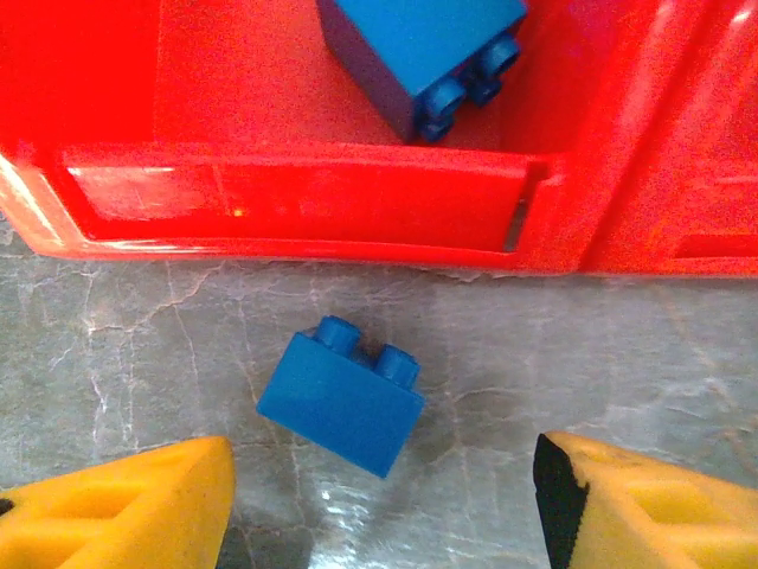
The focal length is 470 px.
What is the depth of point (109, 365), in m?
0.13
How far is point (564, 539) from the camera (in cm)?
7.8
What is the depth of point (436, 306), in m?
0.13
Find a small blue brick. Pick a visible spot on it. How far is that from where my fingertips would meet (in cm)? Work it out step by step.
Where the fingertips would meet: at (379, 458), depth ≈ 9.4 cm
Small blue brick: at (353, 403), depth ≈ 9.8 cm
Ahead = object depth − fingertip depth = 9.8 − 9.4 = 0.4 cm
Right of the fingertips ≈ -0.5 cm
Down from the fingertips ≈ -1.0 cm
Distance = √(ahead² + right² + down²) = √(0.4² + (-0.5)² + (-1.0)²) = 1.2 cm
